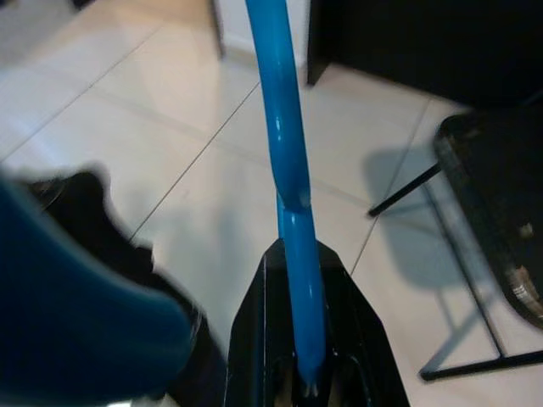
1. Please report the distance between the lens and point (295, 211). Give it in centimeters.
around 6.3 cm
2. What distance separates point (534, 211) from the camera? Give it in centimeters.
around 45.8 cm
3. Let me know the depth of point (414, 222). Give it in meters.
around 0.862 m
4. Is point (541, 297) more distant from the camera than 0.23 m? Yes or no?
yes
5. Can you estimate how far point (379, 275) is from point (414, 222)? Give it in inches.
around 6.7 in
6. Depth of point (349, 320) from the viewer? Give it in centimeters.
around 7.0 cm
